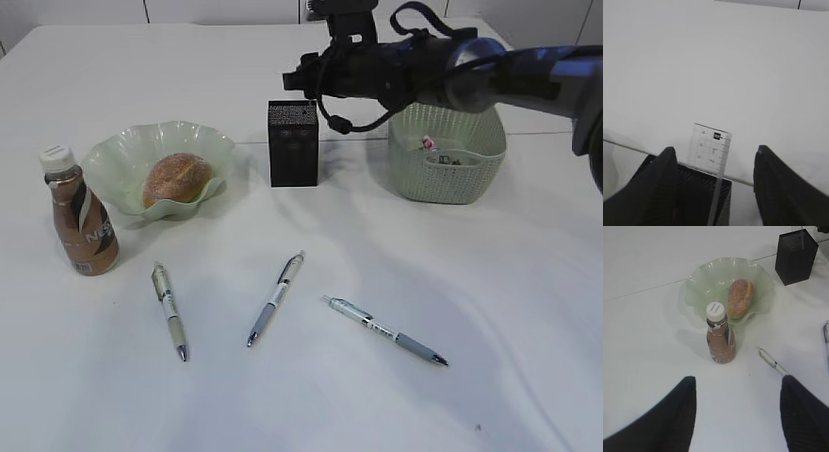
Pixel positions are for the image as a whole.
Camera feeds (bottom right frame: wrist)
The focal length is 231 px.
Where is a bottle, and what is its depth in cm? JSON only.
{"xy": [720, 339], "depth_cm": 43.4}
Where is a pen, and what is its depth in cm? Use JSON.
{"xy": [773, 362], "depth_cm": 50.0}
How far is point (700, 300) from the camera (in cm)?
59.1
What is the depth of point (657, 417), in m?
0.079
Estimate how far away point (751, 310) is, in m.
0.555
